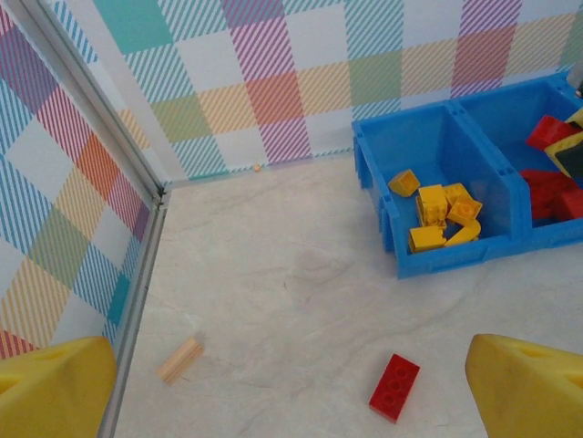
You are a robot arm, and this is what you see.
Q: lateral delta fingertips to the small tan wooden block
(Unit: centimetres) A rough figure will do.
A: 14 cm left
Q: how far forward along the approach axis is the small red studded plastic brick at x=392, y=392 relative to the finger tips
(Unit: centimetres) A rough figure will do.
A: 20 cm
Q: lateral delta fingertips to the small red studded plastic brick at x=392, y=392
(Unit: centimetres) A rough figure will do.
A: 11 cm right
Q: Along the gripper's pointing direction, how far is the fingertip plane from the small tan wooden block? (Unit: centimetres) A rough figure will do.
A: 26 cm
